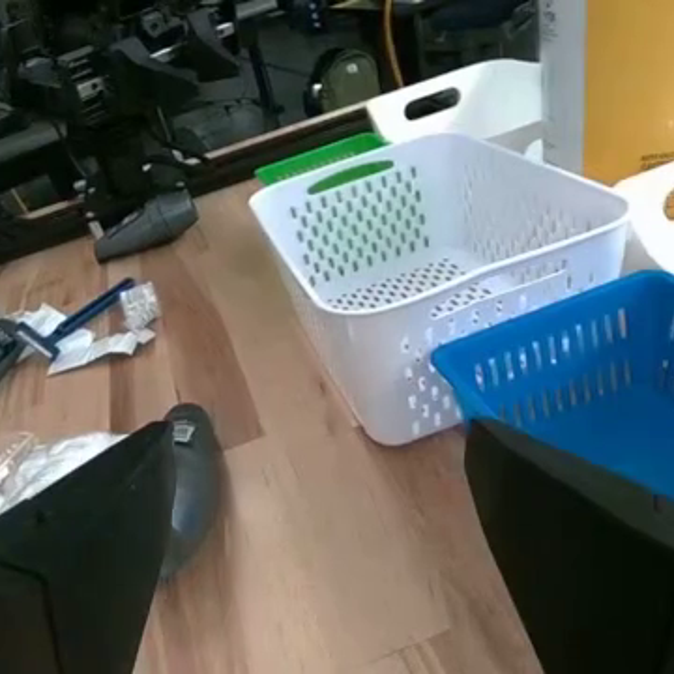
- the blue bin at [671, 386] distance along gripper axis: 14.7 centimeters.
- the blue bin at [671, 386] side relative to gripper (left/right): Right.
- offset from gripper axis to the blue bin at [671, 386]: 16.6 centimeters to the right and 5.8 centimeters down.
